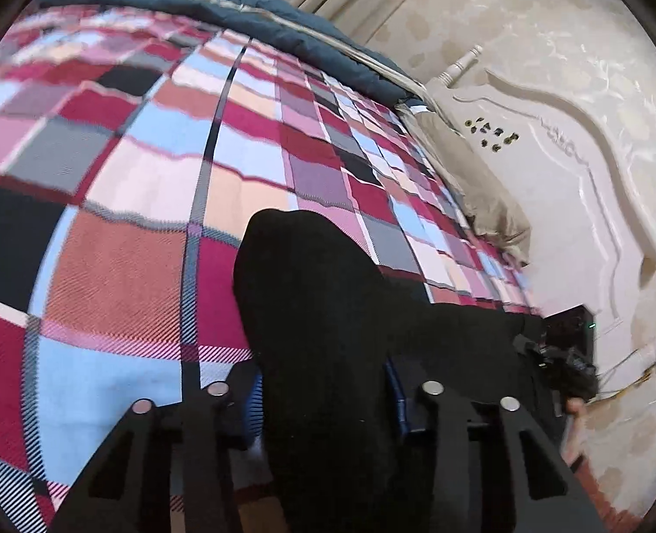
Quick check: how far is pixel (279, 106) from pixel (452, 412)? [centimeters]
34.0 centimetres
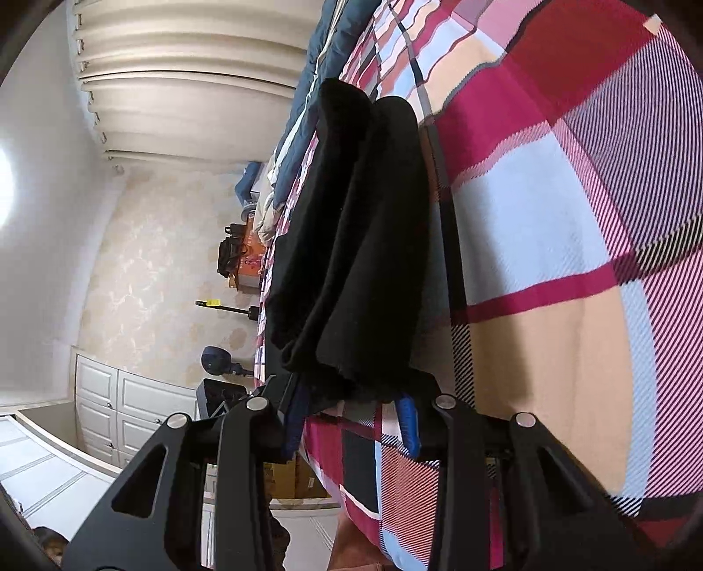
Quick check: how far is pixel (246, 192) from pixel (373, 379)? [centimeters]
227.9 centimetres
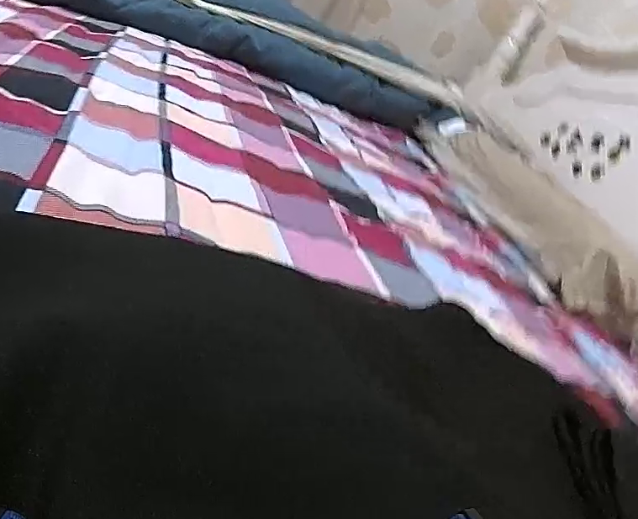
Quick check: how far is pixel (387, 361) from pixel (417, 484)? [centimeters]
6.4 centimetres
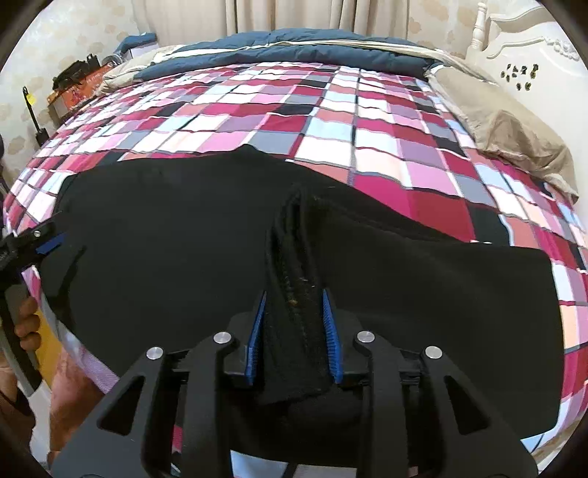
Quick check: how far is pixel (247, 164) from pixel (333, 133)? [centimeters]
14.8 centimetres
